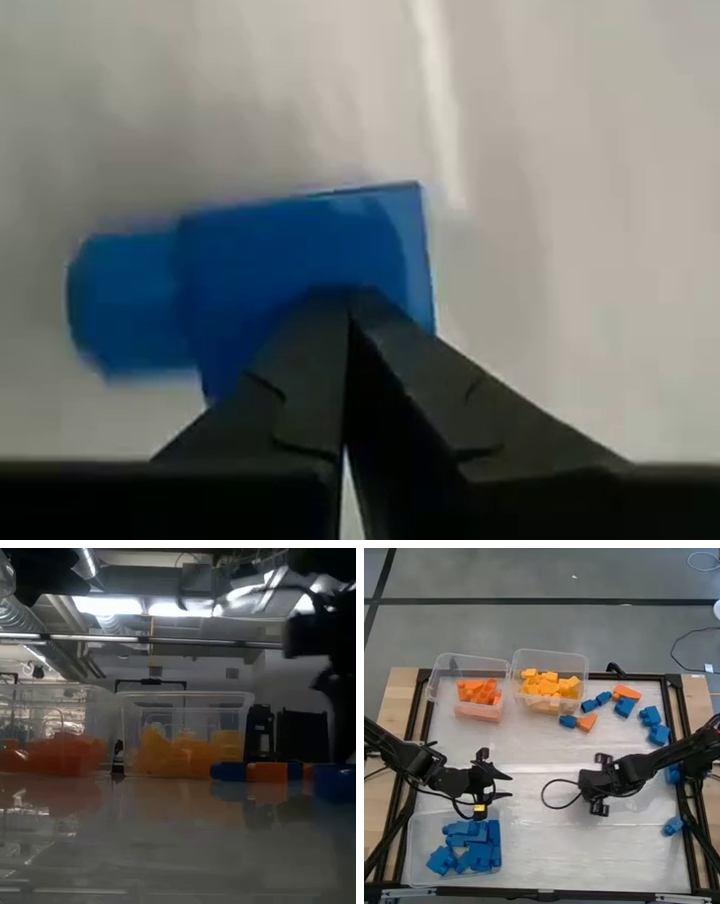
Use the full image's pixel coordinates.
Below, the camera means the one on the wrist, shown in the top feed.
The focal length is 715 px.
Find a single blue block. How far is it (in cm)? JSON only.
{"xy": [240, 281], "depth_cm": 10.1}
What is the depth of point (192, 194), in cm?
13.9
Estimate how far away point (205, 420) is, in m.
0.07
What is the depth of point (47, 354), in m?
0.14
